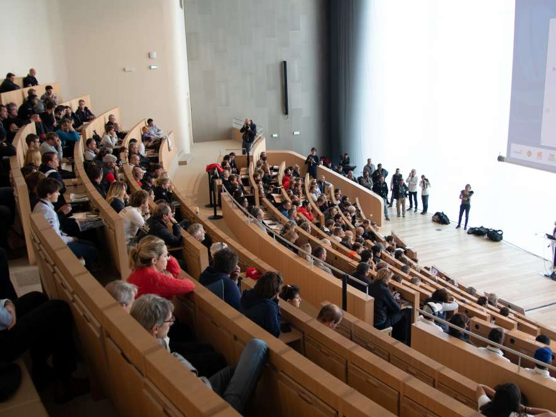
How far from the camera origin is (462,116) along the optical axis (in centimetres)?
1385

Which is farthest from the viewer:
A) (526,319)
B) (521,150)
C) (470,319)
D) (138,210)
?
(521,150)

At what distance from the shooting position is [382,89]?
17.2 meters

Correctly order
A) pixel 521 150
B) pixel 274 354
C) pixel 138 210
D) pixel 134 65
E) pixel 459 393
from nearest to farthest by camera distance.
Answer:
pixel 274 354, pixel 459 393, pixel 138 210, pixel 521 150, pixel 134 65

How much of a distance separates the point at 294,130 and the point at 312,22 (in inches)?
150

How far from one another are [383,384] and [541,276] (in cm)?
898

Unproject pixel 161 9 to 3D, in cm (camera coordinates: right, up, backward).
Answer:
(-297, 509, -1342)

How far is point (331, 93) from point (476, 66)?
6565 millimetres

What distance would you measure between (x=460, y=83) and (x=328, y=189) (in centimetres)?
506

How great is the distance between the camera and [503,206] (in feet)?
41.4

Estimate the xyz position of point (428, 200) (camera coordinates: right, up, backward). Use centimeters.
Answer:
(437, 25, -1483)

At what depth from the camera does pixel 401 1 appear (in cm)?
1588

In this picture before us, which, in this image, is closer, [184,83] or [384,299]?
[384,299]

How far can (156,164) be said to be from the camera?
934cm

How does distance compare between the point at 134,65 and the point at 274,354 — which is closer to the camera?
the point at 274,354

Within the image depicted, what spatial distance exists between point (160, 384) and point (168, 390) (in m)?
0.05

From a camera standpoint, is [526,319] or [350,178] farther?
[350,178]

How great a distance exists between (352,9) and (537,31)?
9.89m

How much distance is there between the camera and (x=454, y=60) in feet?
46.0

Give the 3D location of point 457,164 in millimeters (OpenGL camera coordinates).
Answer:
(4990, 1217, -14155)

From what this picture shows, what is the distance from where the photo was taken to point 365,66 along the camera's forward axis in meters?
17.6

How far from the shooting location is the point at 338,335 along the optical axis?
3115mm

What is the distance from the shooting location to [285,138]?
1850 cm
